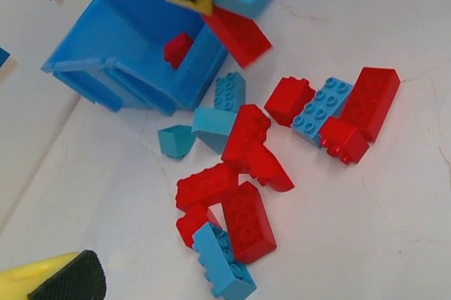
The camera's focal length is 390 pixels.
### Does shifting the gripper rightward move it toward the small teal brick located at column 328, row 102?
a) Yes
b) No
a

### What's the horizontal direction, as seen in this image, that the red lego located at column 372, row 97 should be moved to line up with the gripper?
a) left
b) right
a

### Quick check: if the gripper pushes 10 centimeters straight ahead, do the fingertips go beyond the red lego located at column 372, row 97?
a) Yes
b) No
b

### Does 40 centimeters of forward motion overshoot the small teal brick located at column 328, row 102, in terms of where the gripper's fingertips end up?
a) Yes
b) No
a

